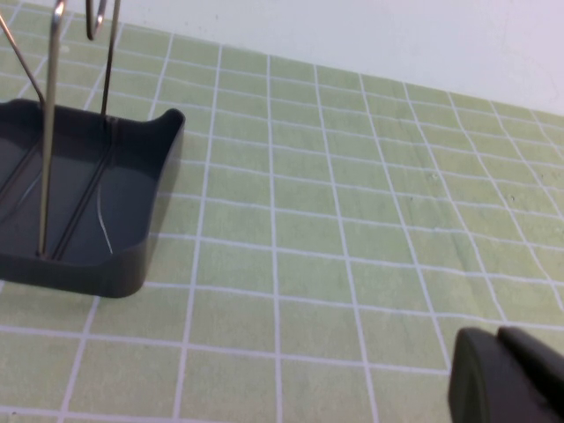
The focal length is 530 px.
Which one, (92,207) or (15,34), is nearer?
(92,207)

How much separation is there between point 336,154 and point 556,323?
0.705 ft

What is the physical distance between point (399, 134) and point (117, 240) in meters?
0.30

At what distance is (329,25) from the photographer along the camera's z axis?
55.8 centimetres

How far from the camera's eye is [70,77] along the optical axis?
1.491 ft

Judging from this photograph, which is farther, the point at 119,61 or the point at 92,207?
the point at 119,61

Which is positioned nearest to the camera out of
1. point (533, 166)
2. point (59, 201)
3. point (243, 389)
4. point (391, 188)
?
point (243, 389)

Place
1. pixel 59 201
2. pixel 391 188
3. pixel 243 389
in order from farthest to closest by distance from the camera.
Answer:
1. pixel 391 188
2. pixel 59 201
3. pixel 243 389

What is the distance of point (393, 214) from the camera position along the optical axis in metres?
0.43

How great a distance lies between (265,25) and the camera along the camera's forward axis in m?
0.56

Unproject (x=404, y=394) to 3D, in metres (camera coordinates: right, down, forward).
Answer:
(0.071, 0.098, 0.307)

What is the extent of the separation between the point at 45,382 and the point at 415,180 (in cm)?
33.2

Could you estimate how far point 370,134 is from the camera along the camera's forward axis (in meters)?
0.51

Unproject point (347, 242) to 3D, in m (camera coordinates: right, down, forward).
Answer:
(0.049, 0.014, 0.389)

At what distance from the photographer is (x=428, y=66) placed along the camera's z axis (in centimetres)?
59.4

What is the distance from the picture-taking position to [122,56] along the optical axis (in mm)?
498

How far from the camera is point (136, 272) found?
301 mm

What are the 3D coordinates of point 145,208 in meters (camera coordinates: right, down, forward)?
(-0.091, -0.010, 0.364)

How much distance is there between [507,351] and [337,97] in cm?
46.9

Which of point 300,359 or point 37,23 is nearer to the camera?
point 300,359

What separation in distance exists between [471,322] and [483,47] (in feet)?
1.15

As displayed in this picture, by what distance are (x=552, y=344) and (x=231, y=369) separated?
0.22 m

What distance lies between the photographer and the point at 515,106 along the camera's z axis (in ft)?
2.07
